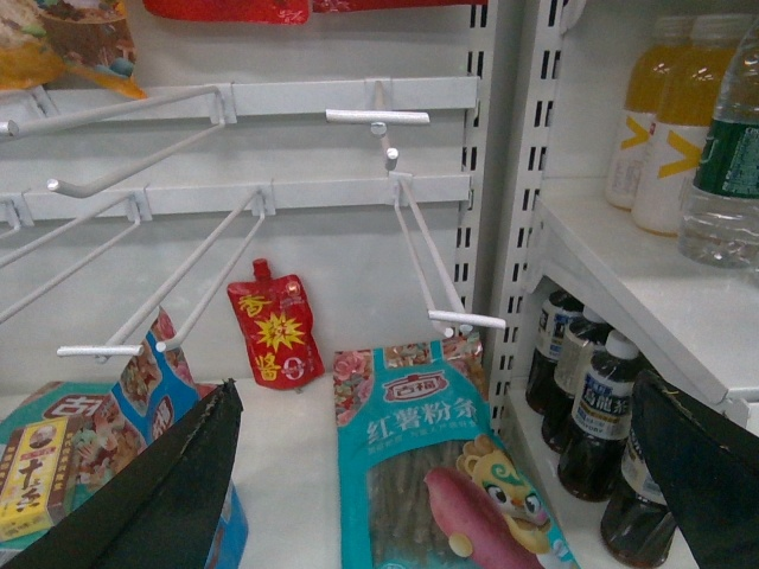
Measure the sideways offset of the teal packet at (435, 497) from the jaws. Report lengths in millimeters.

33 millimeters right

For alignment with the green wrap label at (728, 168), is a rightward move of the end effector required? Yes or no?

yes

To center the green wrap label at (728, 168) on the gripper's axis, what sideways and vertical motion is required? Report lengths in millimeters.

251 millimeters right / 28 millimeters down

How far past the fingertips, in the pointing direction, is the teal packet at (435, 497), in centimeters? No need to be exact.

20 centimeters

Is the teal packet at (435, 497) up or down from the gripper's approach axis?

down

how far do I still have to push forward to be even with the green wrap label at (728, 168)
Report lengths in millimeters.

284 millimeters

